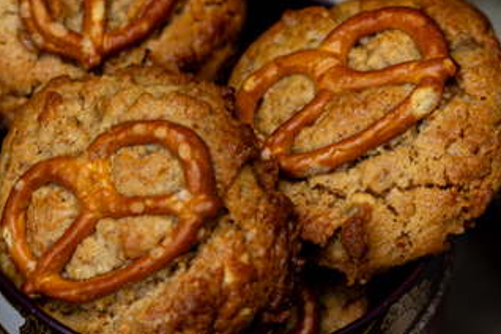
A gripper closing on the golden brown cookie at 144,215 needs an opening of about 70 mm.
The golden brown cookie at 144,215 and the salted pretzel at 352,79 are 56 mm apart.
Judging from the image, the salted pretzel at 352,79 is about 46 mm long.
